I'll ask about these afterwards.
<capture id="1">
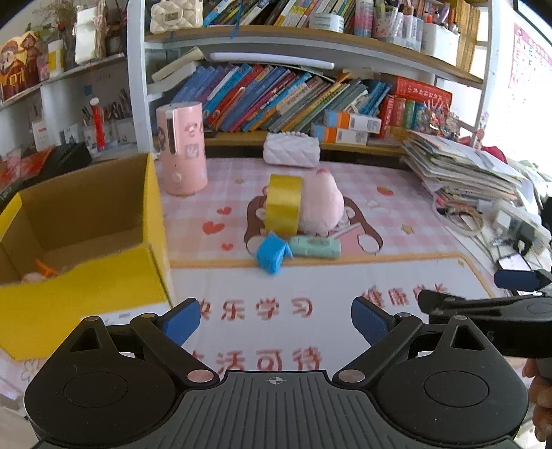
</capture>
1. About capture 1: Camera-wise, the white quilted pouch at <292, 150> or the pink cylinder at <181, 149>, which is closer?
The pink cylinder.
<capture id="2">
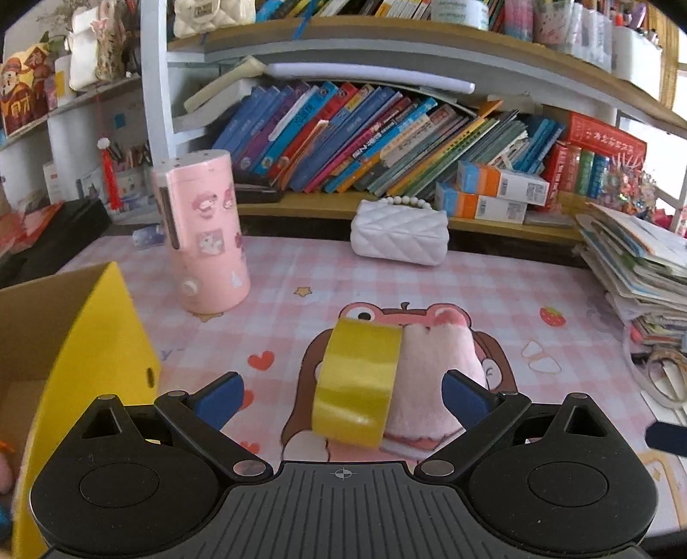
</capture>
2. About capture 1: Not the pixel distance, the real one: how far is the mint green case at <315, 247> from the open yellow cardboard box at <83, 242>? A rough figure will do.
360 millimetres.
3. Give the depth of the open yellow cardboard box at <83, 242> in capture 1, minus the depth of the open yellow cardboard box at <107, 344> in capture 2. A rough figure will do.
162 millimetres.
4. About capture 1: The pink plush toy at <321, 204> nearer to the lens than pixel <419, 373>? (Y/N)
N.
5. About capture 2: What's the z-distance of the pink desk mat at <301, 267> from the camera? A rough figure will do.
407 millimetres.
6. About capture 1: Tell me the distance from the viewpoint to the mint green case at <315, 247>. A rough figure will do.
327 millimetres.
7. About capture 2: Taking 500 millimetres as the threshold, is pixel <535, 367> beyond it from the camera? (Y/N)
N.
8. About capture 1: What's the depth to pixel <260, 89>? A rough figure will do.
582 millimetres.
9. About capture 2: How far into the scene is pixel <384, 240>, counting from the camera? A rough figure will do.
388 millimetres.
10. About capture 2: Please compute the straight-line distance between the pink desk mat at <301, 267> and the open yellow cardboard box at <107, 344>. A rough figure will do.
269 millimetres.
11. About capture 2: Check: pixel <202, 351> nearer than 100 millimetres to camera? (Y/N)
N.
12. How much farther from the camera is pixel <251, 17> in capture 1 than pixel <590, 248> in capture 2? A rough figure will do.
63 millimetres.
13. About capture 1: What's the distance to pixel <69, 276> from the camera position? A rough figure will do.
144 millimetres.
